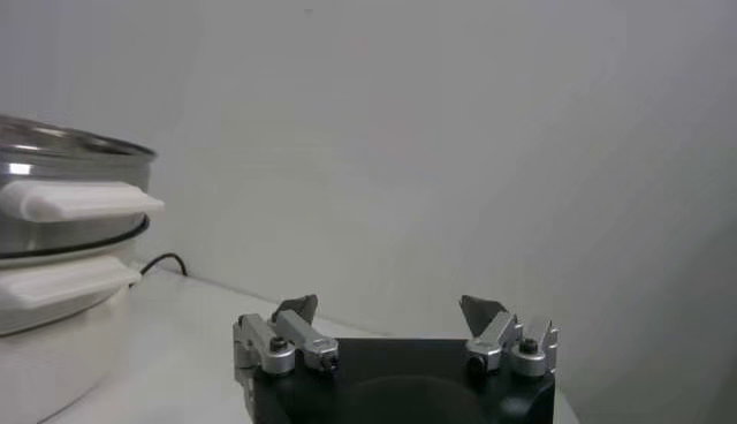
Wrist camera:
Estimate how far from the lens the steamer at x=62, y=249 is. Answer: 259 mm.
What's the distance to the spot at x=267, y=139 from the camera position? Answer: 625 mm.
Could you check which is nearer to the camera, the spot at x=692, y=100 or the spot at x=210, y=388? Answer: The spot at x=210, y=388.
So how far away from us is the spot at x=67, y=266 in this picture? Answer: 257 mm.
